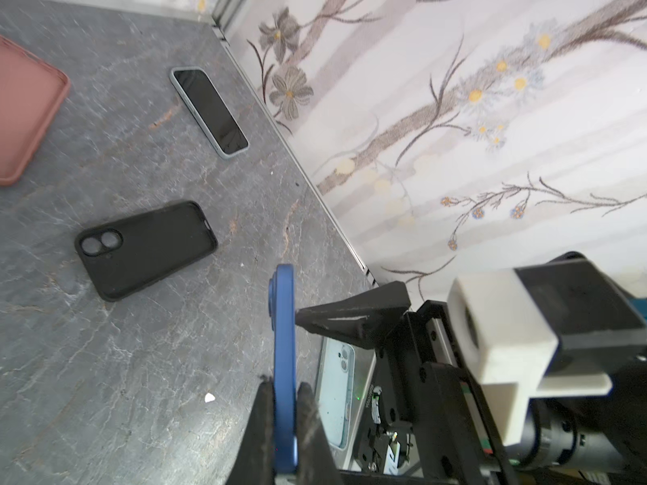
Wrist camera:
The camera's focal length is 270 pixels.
If someone slid the black case at (149, 247) over to the blue phone, would it travel up or down in the frame?
Down
In the wrist camera image, does the black case at (149, 247) need to be moved right or left to be at the blue phone?
Right
Is the black case at (149, 247) slimmer than 200 millimeters?
Yes
Imagine the robot picked up the black case at (149, 247) and placed it at the blue phone. Would it have moved the object closer to the camera or farther from the camera?
Closer
